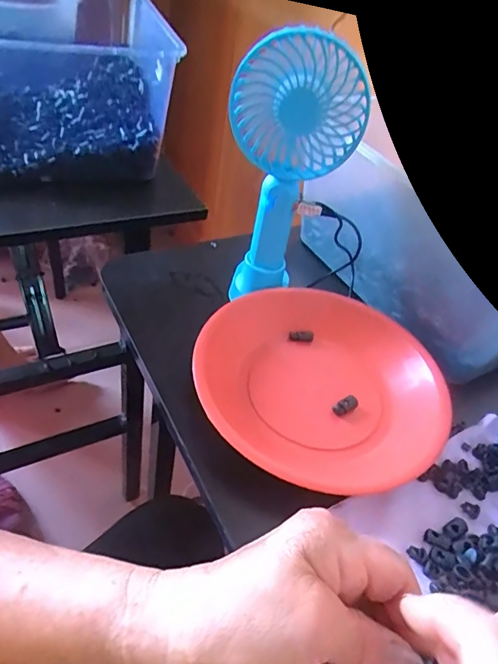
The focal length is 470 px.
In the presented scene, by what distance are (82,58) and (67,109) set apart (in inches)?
3.61

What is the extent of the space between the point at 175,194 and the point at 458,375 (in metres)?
0.427

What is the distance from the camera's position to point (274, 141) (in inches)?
14.47

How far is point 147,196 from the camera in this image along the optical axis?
58.8 cm

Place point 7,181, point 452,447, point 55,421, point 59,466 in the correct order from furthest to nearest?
point 55,421 → point 59,466 → point 7,181 → point 452,447

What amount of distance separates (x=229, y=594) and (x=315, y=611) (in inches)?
1.40

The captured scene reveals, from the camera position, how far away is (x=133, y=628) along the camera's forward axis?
0.639ft

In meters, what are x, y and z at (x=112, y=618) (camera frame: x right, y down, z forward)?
(-0.058, 0.121, 0.199)

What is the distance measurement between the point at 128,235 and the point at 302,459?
0.329m

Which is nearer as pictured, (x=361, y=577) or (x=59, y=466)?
(x=361, y=577)

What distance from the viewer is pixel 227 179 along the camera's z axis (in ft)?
4.652

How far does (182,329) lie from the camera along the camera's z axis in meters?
0.442

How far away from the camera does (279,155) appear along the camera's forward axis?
0.375 meters

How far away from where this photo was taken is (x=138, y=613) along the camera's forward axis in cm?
19.9

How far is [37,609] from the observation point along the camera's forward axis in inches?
8.15

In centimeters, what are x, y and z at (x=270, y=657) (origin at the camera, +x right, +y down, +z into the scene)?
(0.8, 12.5, 18.2)

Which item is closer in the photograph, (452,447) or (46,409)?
(452,447)

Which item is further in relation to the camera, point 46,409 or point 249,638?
point 46,409

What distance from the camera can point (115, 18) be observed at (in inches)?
37.52

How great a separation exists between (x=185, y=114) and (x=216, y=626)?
3.963 feet

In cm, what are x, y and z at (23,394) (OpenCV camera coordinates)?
(-56.1, 15.5, 117.5)

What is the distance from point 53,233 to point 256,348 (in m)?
0.252

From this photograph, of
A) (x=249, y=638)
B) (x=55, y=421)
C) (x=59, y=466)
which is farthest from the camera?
(x=55, y=421)
